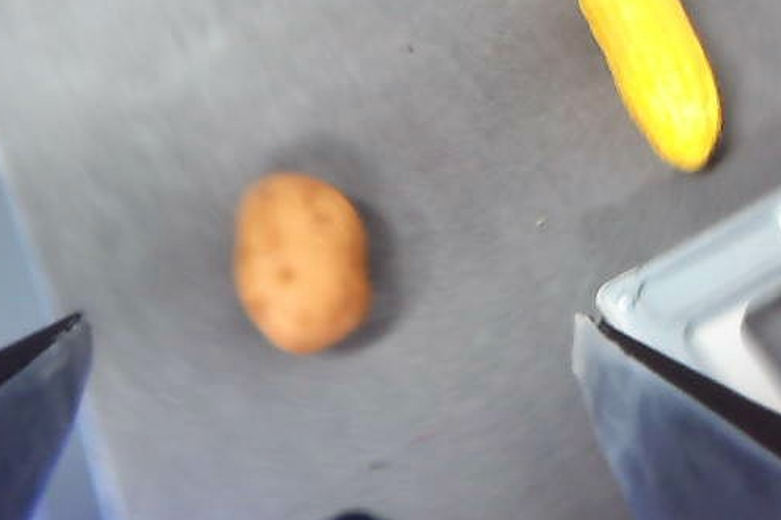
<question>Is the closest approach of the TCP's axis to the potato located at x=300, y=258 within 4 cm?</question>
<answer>No</answer>
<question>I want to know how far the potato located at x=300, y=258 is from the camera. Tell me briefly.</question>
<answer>31 cm.</answer>
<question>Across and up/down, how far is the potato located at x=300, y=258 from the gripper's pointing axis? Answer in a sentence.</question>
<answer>The gripper should go 2 cm to the left and 7 cm down.</answer>
